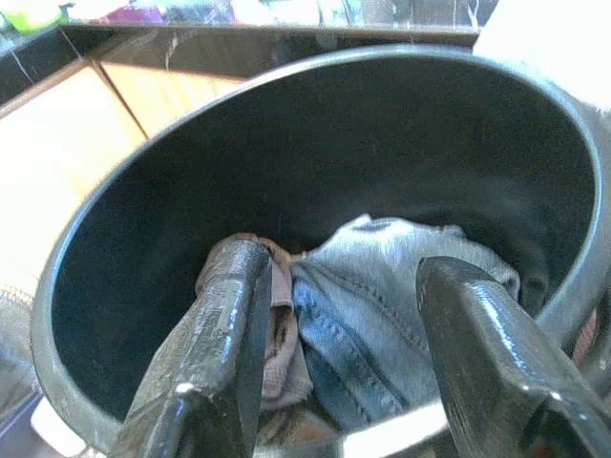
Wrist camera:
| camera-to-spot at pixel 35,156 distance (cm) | 104.8 |
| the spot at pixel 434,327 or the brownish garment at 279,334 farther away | brownish garment at 279,334 |
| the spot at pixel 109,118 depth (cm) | 114.3 |
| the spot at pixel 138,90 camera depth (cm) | 95.3 |
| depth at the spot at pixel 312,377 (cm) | 30.0 |
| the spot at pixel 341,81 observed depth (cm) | 31.6 |
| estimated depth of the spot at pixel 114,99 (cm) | 109.0 |
